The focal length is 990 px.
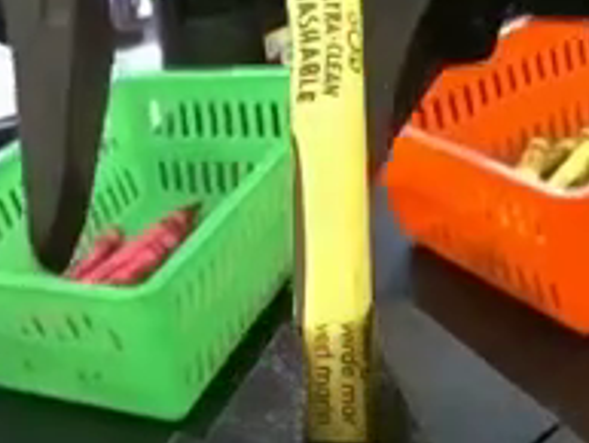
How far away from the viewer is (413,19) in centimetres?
16.5

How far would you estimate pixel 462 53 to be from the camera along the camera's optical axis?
0.196m

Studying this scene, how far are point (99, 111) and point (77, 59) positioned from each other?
0.039ft

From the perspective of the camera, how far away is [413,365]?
9.0cm

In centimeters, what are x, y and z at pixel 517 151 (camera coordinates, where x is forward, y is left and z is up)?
(38.8, -8.4, 2.7)

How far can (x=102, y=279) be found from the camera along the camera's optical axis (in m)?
0.364

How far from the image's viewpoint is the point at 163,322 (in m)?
0.270

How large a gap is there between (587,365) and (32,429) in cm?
16.7

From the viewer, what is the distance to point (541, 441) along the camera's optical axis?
0.077 metres

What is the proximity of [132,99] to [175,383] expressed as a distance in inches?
6.35

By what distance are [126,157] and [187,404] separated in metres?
0.147

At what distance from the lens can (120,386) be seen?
293 millimetres

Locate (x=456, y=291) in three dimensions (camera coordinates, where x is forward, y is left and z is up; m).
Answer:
(0.333, -0.052, -0.023)

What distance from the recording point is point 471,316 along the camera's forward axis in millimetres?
320

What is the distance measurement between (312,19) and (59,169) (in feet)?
0.211

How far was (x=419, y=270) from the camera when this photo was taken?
0.347 metres

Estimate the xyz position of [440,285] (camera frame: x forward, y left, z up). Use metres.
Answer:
(0.338, -0.048, -0.021)
